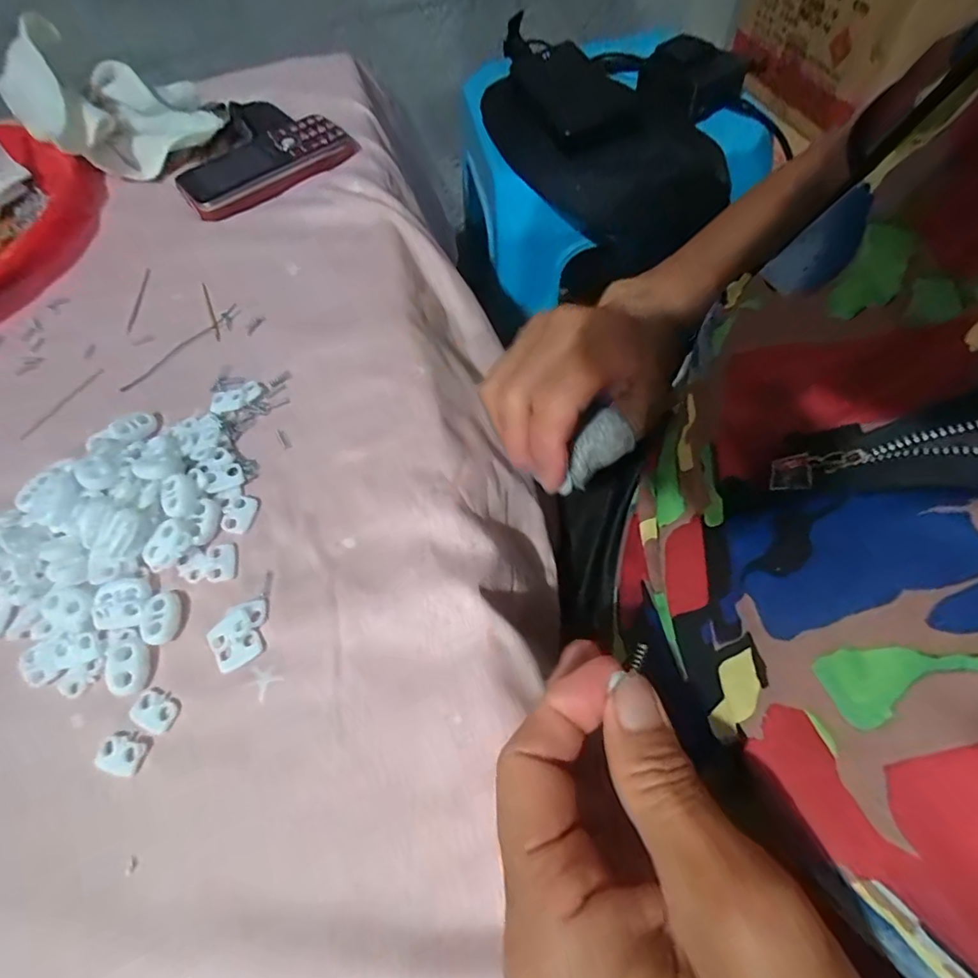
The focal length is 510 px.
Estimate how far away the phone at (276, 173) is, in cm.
36.4
